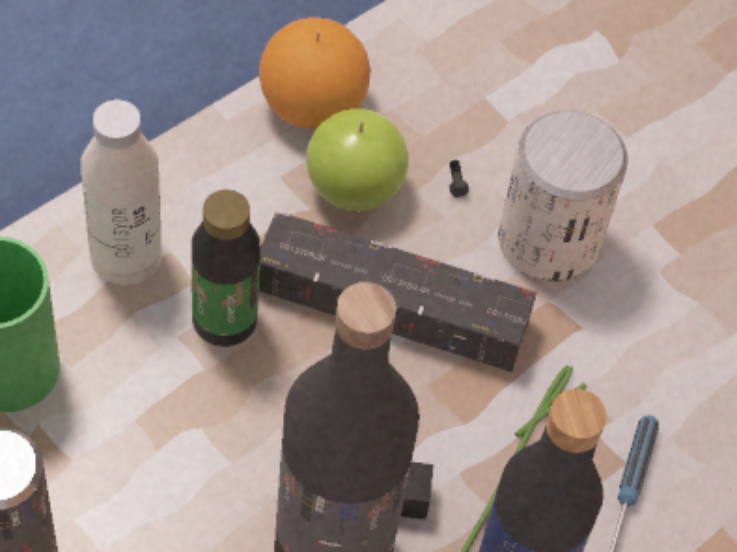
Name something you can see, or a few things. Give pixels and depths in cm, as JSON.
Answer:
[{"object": "can", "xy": [562, 194], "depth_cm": 122.4}, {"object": "box", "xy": [415, 280], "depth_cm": 126.3}, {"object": "bottle", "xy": [122, 196], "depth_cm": 119.7}, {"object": "screwdriver", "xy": [633, 480], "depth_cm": 122.1}]

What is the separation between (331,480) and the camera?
102.5cm

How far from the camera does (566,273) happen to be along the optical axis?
4.273 feet

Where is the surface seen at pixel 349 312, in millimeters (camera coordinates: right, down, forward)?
(-9, 18, 936)

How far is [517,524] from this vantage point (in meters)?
1.063

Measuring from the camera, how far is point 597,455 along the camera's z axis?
4.079 ft

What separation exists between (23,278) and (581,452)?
408 millimetres

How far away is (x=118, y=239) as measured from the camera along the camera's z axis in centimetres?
123.9

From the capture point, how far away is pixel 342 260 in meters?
1.268

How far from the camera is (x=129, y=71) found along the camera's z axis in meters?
1.796

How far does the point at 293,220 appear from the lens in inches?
50.47

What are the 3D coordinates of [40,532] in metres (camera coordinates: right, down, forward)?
(-0.197, 0.154, 1.102)
